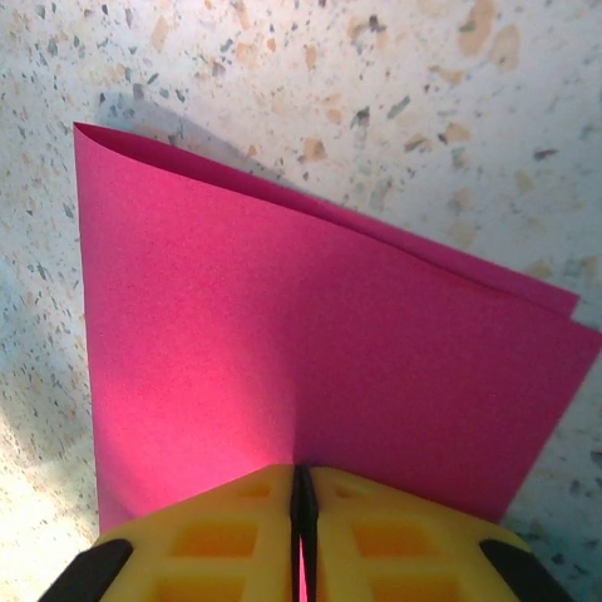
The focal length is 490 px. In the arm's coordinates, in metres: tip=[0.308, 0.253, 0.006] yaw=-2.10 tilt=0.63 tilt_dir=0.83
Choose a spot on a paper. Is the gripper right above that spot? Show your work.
Paper: at (267, 326)
Going straight down, the gripper lands at: (306, 485)
Gap right in the image ≈ -0.006 m
Gap up in the image ≈ 0.032 m
Image right, in the arm's axes = (cos(yaw), sin(yaw)) = (cos(-2.10), sin(-2.10)) = (-0.505, -0.863)
Image up, in the arm's axes = (-sin(yaw), cos(yaw)) = (0.863, -0.505)
Move = gap right × image right + gap up × image up = -0.006 × (-0.505, -0.863) + 0.032 × (0.863, -0.505) = (0.031, -0.011) m
New position = tip + move = (0.308, 0.253) + (0.031, -0.011) = (0.339, 0.242) m
Length of the move = √(0.031² + (-0.011)²) = 0.033 m
Lined up (within 0.02 m)? 0.033 ≥ 0.02, so no
